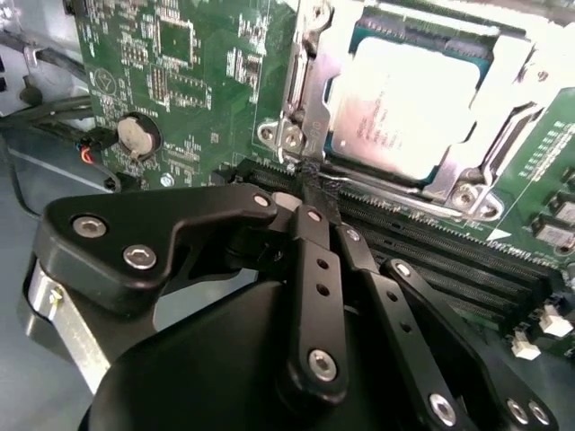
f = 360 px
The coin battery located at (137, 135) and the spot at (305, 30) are 0.098 metres apart.
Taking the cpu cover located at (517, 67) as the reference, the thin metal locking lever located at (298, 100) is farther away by 0.030 metres.
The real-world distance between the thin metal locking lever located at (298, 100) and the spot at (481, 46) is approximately 0.061 metres.
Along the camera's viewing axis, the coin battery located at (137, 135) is 0.173 metres out.
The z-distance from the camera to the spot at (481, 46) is 0.105 metres.
